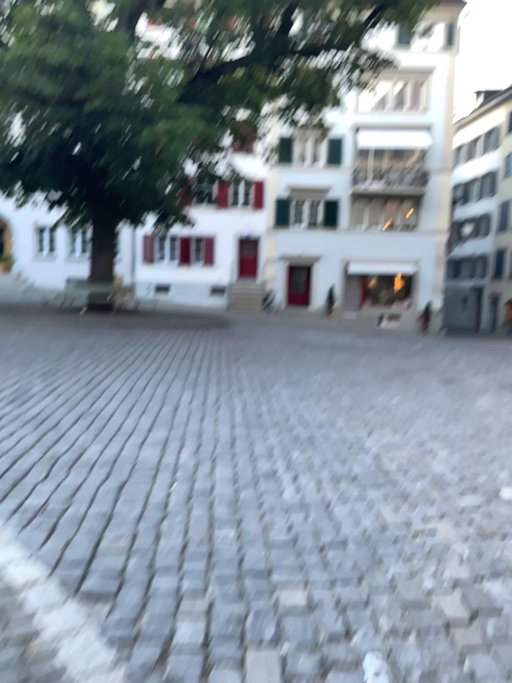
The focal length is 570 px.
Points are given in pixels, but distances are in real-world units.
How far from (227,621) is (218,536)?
28.0 inches

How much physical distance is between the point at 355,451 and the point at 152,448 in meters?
1.52

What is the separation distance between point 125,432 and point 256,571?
2.22 metres

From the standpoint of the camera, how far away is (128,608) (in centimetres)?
222

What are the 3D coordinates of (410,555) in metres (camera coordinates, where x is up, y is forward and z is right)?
(-1.07, 2.76, 0.75)

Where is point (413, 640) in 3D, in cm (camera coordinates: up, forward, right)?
(-113, 210, 58)

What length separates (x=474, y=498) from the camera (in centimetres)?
346

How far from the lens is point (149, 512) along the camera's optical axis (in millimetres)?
3111

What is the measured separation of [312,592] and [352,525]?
71 centimetres

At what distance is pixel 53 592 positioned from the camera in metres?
2.32

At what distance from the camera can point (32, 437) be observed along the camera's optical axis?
429 cm

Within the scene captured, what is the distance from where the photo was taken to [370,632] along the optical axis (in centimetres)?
214

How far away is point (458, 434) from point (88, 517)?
124 inches

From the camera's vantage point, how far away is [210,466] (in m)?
3.85

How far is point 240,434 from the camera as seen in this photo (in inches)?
181

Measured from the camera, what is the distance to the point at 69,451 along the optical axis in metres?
4.03

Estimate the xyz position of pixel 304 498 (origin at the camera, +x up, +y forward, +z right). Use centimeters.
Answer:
(-98, 338, 29)
